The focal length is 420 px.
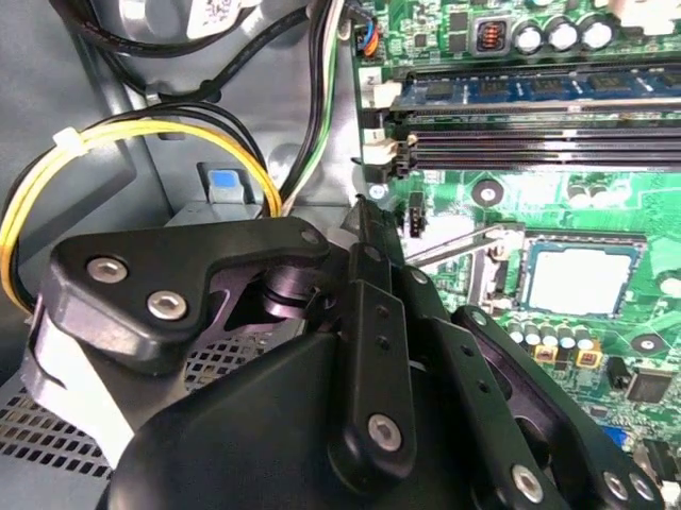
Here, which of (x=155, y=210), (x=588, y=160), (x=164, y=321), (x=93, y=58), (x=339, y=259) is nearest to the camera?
(x=164, y=321)

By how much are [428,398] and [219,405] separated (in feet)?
0.142

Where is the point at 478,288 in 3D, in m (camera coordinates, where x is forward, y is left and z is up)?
(0.193, -0.064, -0.016)

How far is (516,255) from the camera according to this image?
0.581 feet

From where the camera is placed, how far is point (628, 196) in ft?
0.498

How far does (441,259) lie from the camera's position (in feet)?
0.596

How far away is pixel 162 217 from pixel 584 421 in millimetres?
205

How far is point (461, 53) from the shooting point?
137mm

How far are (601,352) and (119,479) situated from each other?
21.4cm

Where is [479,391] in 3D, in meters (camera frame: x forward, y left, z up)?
(0.082, -0.027, -0.027)

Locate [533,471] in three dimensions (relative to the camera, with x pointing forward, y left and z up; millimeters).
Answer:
(69, -32, -36)

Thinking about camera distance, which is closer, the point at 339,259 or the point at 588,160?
the point at 339,259

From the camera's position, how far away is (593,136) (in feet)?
0.457

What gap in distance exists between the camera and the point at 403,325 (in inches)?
3.62

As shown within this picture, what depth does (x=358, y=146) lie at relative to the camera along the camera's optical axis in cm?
17.6

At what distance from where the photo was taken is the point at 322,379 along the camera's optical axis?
0.076 meters

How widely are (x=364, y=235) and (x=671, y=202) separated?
113mm

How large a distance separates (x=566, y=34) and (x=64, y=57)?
0.173m

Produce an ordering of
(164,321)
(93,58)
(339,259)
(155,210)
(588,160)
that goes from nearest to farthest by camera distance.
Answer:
(164,321), (339,259), (588,160), (93,58), (155,210)

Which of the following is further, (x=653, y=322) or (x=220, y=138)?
(x=653, y=322)

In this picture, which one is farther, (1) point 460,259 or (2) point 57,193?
(1) point 460,259

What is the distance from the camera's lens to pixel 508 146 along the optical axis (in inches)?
5.80

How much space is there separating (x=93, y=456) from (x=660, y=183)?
7.75 inches
